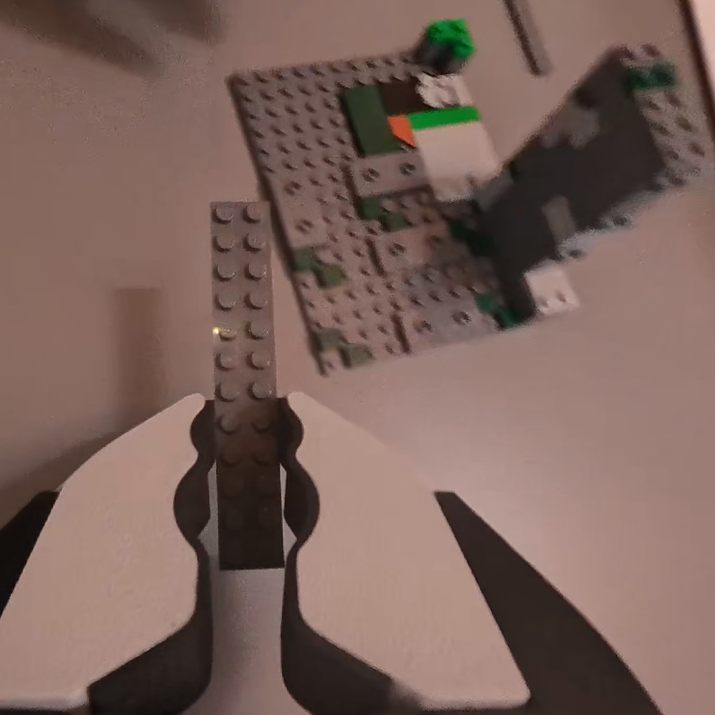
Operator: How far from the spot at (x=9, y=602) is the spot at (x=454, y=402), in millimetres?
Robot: Approx. 174 millimetres
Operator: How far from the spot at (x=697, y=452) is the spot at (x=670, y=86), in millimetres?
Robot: Approx. 137 millimetres
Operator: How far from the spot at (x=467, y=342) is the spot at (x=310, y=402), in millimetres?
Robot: Approx. 118 millimetres
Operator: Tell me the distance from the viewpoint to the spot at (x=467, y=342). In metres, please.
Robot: Approx. 0.226 metres
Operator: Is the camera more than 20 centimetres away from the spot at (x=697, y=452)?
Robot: Yes
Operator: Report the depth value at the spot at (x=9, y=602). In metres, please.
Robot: Approx. 0.062 metres
